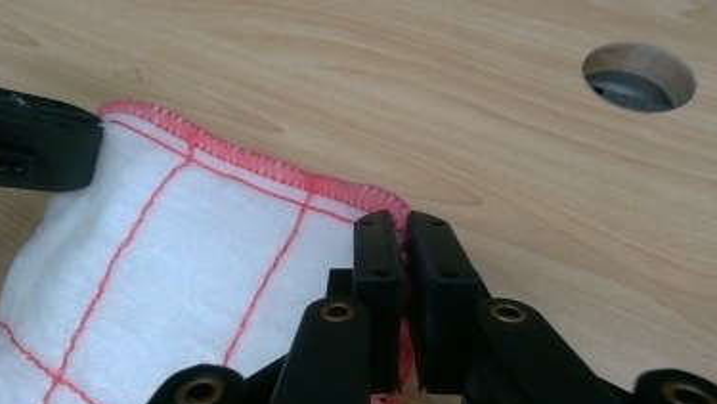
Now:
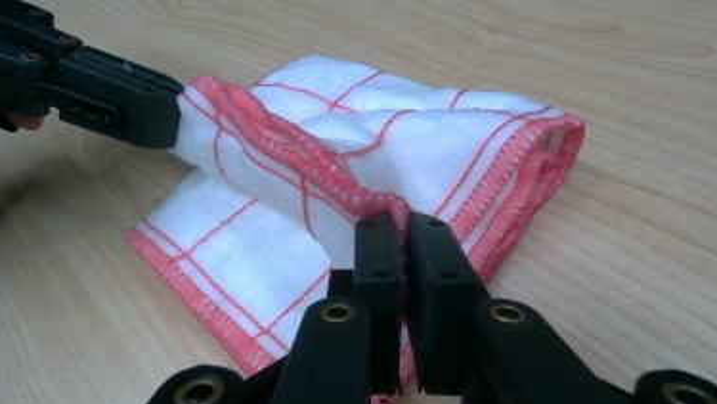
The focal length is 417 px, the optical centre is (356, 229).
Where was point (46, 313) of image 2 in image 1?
out of view
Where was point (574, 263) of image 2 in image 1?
out of view
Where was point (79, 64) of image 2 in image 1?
moved
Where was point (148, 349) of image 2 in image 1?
out of view
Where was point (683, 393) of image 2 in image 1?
on the gripper
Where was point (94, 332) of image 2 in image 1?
out of view
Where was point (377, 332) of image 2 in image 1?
on the gripper
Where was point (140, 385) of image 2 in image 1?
out of view
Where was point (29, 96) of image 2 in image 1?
moved
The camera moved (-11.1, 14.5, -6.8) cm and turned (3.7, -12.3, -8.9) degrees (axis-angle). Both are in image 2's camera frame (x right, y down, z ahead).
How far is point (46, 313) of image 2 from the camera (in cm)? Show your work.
Match in image 1: out of view, so can't triangulate
Depth by eye ≈ 17.2 cm
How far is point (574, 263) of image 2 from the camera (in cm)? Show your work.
Match in image 1: out of view, so can't triangulate
Depth by eye ≈ 14.5 cm
